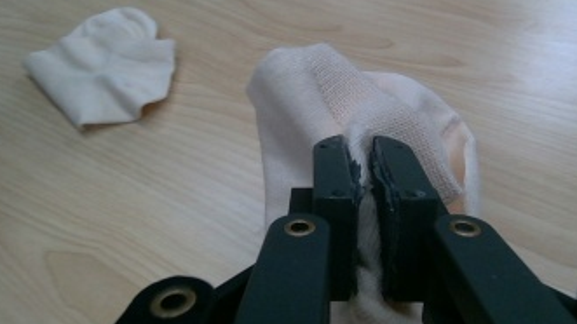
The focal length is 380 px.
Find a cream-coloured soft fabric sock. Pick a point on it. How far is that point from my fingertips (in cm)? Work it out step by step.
Where the fingertips would meet: at (358, 176), depth ≈ 11.2 cm
Cream-coloured soft fabric sock: at (101, 74), depth ≈ 24.9 cm
Ahead = object depth - fingertip depth = 24.9 - 11.2 = 13.7 cm
Right of the fingertips ≈ -15.9 cm
Down from the fingertips ≈ -5.8 cm
Straight-line distance = sqrt(ahead^2 + right^2 + down^2) = sqrt(13.7^2 + (-15.9)^2 + (-5.8)^2) = 21.8 cm
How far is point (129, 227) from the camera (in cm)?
19.6
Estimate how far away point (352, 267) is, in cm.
8.0
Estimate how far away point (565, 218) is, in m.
0.18
